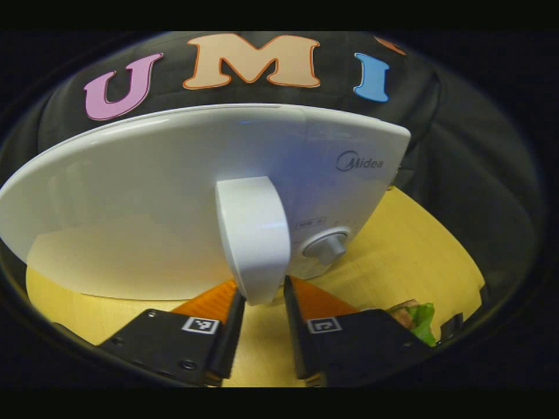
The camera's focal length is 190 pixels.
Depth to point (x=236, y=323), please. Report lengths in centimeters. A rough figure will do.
8
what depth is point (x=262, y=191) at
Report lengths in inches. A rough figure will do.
3
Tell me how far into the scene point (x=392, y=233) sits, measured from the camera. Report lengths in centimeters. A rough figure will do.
32
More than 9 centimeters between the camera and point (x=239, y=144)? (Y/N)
N
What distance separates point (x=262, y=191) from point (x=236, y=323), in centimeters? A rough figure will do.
8
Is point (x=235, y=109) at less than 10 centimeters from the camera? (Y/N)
Y
